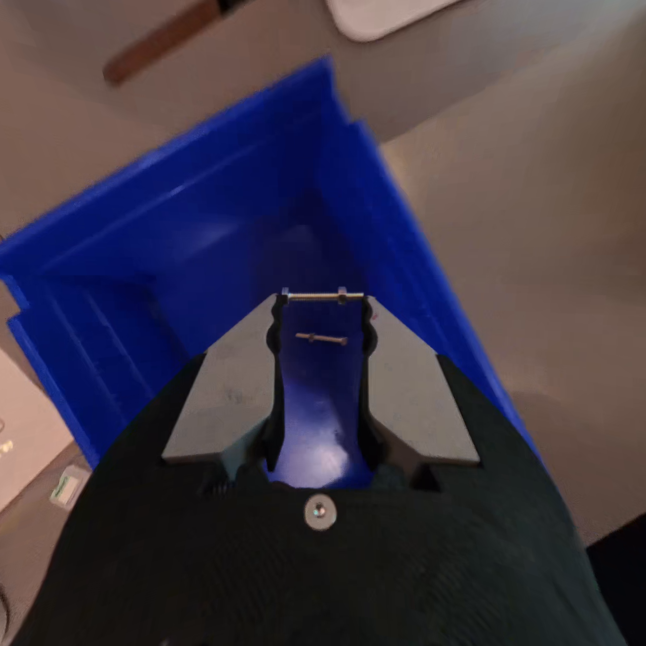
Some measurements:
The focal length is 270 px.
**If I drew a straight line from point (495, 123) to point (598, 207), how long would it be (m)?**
0.118 m

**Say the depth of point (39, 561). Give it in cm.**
25.3 cm

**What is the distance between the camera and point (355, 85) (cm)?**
23.6 cm

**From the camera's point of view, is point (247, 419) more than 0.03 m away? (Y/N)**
Y

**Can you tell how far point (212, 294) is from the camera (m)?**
0.244 m

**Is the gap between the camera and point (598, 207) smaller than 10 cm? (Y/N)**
N

